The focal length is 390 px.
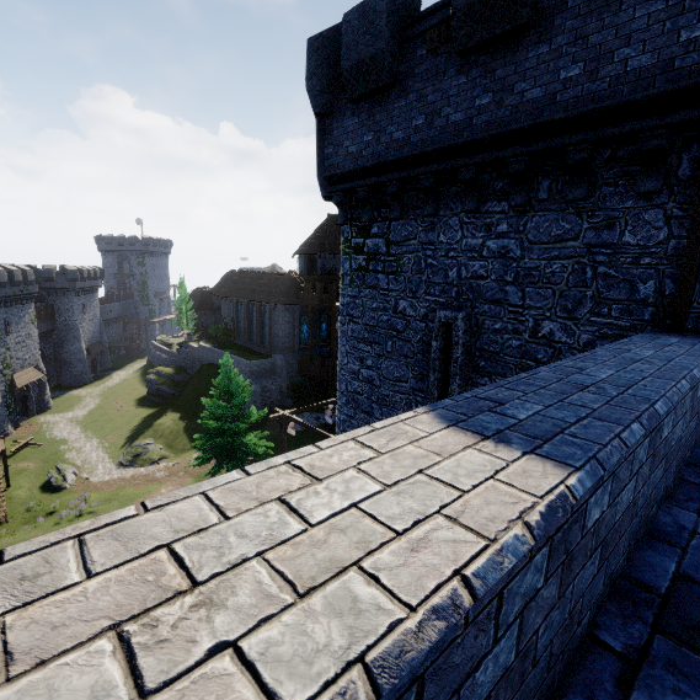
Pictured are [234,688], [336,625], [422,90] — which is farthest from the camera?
[422,90]

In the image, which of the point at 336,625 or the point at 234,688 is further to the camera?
the point at 336,625

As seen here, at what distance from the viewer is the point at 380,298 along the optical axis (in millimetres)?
10569

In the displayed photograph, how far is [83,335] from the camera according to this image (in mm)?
58443

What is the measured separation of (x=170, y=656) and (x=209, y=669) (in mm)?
96

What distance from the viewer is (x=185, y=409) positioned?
46.0 m

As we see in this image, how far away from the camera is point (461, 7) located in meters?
7.06

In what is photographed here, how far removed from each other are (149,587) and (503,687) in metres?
1.20

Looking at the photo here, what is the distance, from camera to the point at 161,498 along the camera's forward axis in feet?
4.52

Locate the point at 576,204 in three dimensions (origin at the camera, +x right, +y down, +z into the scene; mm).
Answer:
(3933, -2541, 7028)

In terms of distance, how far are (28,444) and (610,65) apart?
49.6 meters

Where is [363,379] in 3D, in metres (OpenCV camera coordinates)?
(0.37, 0.84, 11.40)

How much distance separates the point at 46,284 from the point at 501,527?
68802mm

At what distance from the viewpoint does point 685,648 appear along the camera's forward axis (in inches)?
82.4

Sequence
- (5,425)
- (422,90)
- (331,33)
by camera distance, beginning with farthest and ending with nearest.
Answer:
(5,425)
(331,33)
(422,90)

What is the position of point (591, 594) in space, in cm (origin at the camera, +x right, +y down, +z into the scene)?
(121, 123, 206)

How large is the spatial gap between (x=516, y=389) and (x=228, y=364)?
25.3 metres

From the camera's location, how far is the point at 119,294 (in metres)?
77.1

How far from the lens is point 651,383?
3213mm

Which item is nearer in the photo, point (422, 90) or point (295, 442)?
point (422, 90)

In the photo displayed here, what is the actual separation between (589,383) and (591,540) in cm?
161

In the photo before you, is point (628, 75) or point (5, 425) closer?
point (628, 75)

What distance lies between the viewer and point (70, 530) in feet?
3.91
